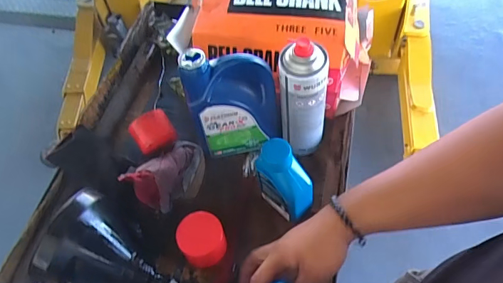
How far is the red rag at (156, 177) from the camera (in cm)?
62.7
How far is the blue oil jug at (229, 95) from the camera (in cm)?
59.5
